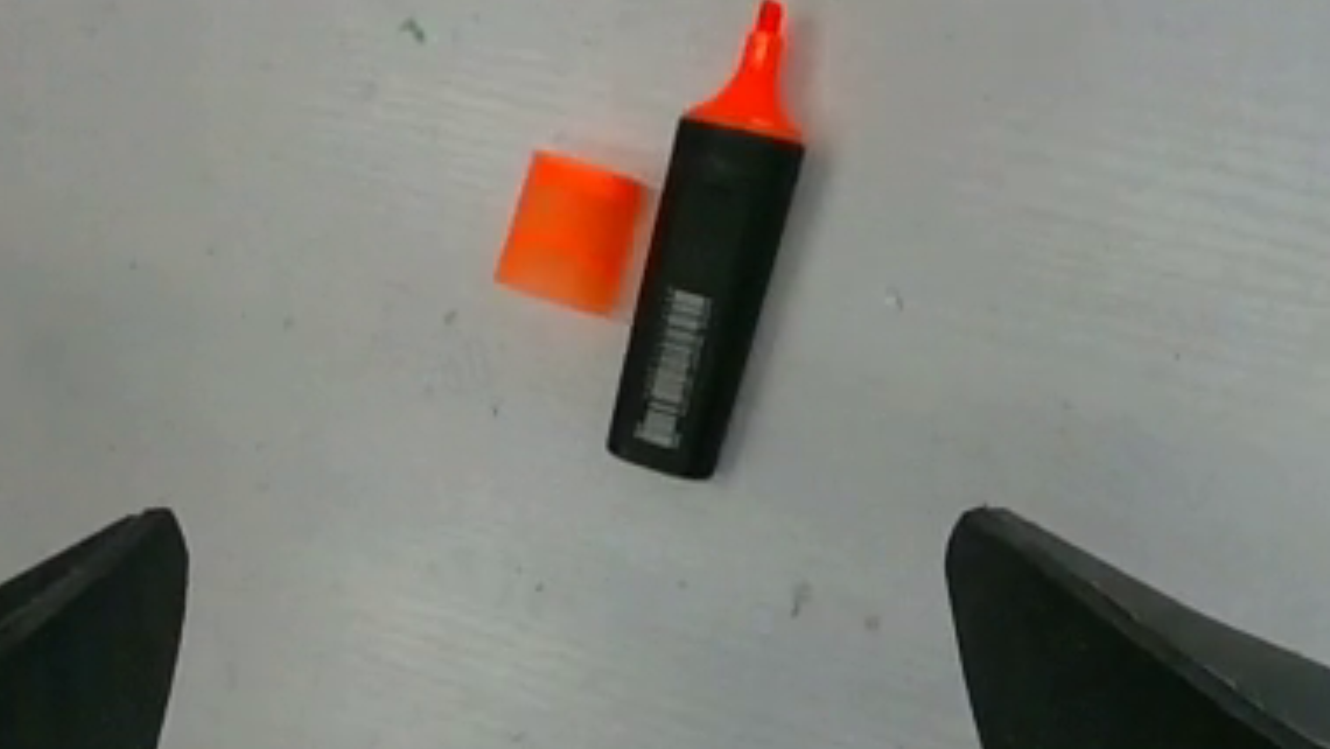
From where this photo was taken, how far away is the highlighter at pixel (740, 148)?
Roughly 11 in from the viewpoint.
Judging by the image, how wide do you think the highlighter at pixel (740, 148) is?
Around 1 in, I'd say.
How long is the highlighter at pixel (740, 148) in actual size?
Probably 4 in.
